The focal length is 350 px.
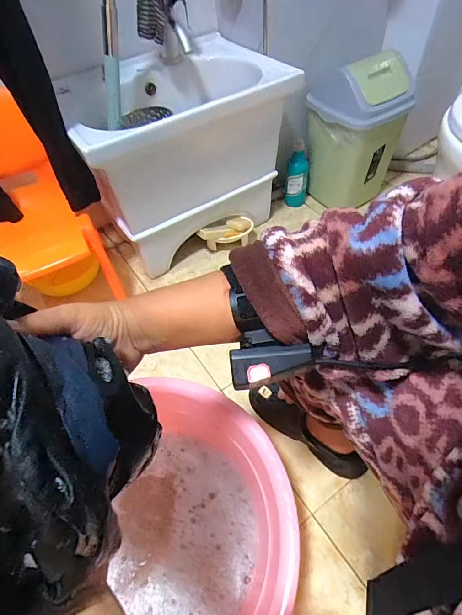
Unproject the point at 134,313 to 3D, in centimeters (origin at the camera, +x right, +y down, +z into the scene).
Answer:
(-8.5, 0.5, 31.2)

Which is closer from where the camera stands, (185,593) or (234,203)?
(185,593)

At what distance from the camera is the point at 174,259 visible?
3.638ft

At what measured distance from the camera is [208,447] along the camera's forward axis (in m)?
0.719

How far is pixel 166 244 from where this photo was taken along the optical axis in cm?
104.1

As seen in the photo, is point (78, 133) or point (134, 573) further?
point (78, 133)

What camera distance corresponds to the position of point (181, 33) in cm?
90.0

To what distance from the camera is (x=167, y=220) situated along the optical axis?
97.5 centimetres

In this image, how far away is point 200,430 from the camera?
0.705 meters

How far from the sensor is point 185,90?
1.043 m

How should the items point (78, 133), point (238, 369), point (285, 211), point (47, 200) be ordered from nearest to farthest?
point (238, 369), point (78, 133), point (47, 200), point (285, 211)

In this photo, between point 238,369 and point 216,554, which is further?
point 216,554

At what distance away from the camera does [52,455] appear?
7.29 inches

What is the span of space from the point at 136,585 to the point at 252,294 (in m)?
0.587

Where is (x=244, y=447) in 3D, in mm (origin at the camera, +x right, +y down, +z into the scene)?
(23, 251, 637)

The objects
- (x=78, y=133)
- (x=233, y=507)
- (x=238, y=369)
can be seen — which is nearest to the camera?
(x=238, y=369)

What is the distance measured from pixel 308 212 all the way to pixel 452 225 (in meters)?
1.137

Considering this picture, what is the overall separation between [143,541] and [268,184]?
97.6 centimetres

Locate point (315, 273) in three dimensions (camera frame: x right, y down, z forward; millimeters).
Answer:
(67, -27, 280)

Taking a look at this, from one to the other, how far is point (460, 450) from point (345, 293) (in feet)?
0.604

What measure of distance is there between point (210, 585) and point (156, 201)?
0.811 meters

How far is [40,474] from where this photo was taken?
6.91 inches

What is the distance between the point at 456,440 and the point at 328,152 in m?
1.091
